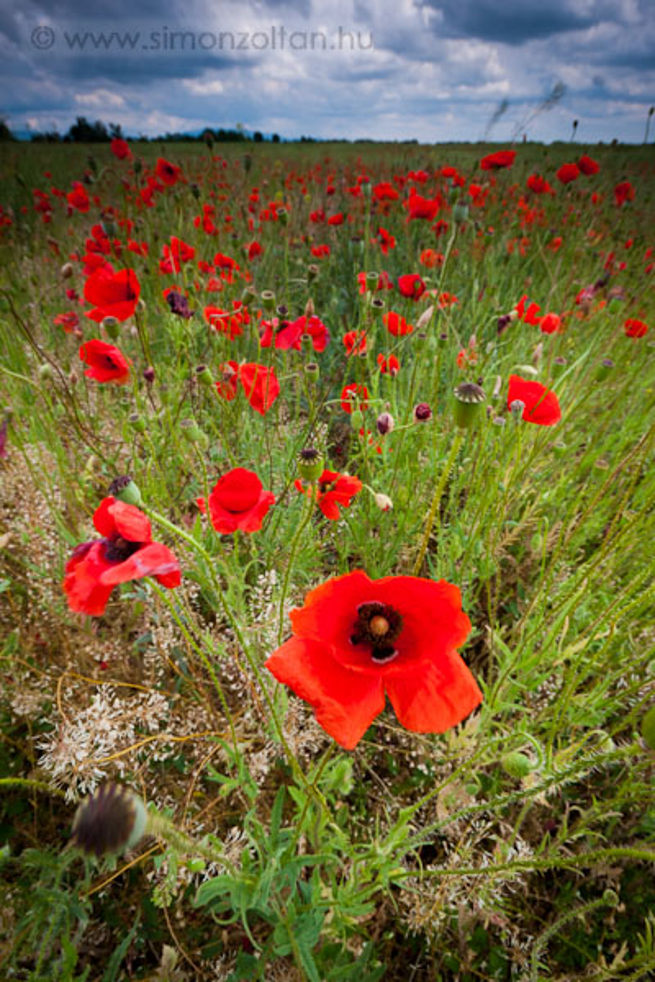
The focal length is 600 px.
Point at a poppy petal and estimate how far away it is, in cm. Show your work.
Pixel: (329, 688)
Opposite edges: (279, 648), (369, 724)
Size in pixels = √((369 - 279)² + (724 - 648)²) = 118 px
True size ≈ 3.4 cm
Distance = focal length · true size / size in pixels = 600 · 3.4 / 118 = 17.3 cm
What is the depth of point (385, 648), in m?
0.206
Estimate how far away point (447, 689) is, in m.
0.174
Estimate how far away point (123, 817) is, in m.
0.151
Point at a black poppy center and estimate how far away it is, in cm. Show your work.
Pixel: (377, 630)
Opposite edges: (372, 603), (383, 663)
Size in pixels = √((383 - 372)² + (663 - 603)²) = 61 px
True size ≈ 2.1 cm
Distance = focal length · true size / size in pixels = 600 · 2.1 / 61 = 20.7 cm
